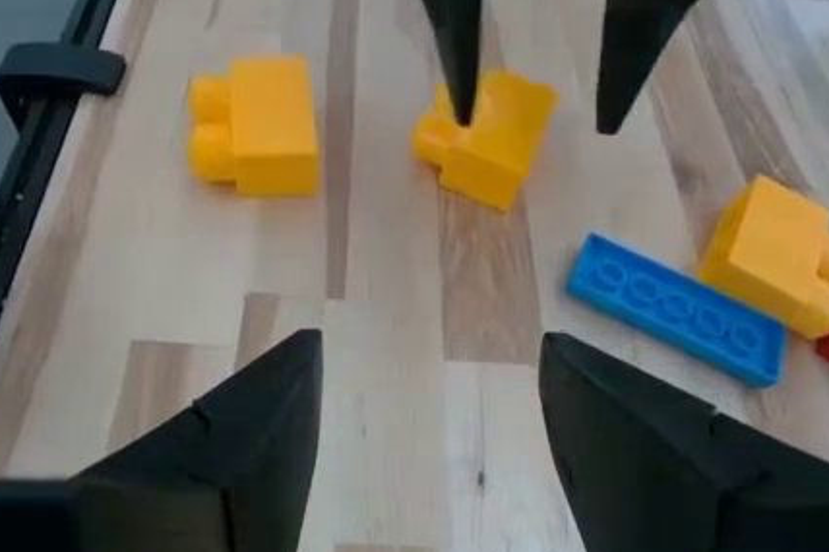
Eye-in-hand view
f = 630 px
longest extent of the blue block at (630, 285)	97 mm
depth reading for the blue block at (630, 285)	288 mm
